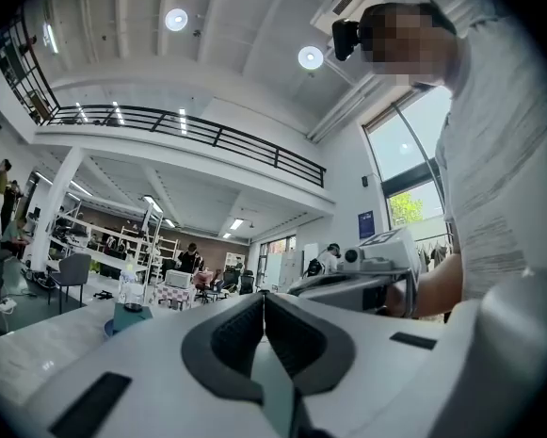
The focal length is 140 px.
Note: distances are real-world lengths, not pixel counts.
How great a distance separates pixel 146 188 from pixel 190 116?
2.310 m

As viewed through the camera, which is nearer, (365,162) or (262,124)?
(365,162)

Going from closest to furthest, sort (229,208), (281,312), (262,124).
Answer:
1. (281,312)
2. (262,124)
3. (229,208)

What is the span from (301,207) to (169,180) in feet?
9.912

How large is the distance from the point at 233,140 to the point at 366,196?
2818 millimetres

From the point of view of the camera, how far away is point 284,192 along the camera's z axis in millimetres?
2526

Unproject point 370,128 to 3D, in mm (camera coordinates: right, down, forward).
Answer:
(2424, -2241, 2850)

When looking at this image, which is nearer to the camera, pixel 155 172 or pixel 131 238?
pixel 131 238

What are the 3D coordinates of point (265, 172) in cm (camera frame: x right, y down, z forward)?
(-14.0, -79.2, 236.7)

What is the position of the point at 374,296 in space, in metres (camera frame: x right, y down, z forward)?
(0.087, 0.065, 0.100)

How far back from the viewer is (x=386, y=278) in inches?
4.44

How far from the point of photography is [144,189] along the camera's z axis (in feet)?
9.997

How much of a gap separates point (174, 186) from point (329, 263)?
3.720 meters

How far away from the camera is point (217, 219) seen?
4.623 metres

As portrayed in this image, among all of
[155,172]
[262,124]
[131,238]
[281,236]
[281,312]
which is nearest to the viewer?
[281,312]

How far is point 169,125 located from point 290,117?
2987 millimetres

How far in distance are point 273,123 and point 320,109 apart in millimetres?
1365

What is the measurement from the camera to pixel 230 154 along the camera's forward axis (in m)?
2.175

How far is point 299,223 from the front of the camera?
3864 millimetres

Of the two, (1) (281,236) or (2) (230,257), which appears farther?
(2) (230,257)

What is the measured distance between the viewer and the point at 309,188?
2738 millimetres

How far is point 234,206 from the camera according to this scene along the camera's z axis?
144.42 inches

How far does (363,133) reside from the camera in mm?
2847
